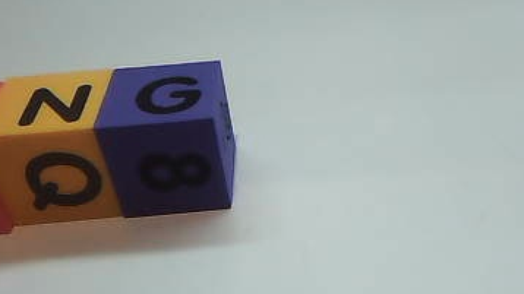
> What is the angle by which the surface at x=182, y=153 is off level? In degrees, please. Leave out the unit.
89
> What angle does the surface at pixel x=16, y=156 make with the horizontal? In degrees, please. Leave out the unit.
89
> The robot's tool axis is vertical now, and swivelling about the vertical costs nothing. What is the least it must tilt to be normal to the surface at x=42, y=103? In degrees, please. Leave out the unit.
0
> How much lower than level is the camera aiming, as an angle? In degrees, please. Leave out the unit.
35
